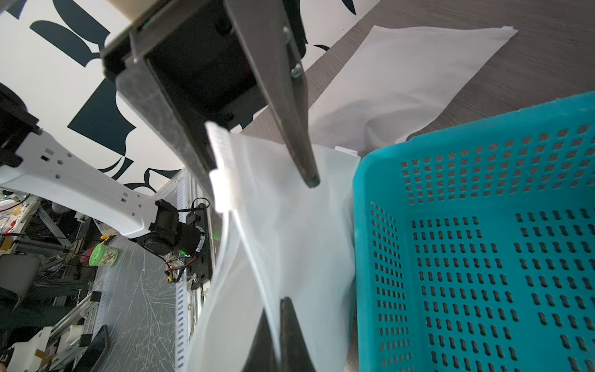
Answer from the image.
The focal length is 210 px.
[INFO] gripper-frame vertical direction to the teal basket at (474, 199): down
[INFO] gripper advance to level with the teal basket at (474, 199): 6.0 inches
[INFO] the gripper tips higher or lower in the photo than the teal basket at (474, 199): lower
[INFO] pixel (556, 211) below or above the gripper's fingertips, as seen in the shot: above
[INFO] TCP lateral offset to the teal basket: right by 8.6 inches
